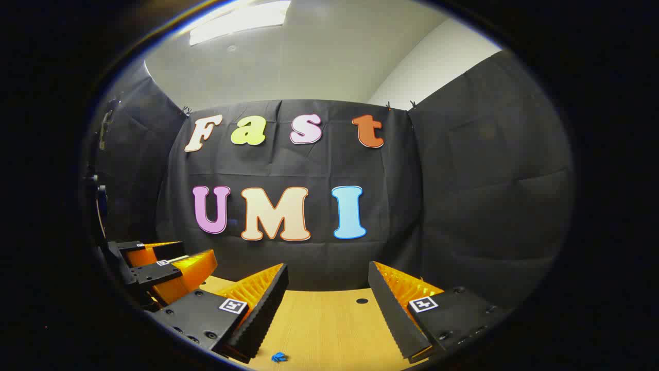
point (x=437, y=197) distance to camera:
74.2 centimeters
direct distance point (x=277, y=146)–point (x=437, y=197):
94.9 centimeters
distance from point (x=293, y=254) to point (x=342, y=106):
108.5 centimeters
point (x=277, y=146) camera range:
87.5 centimeters
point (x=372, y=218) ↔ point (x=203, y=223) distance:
94.8 centimeters
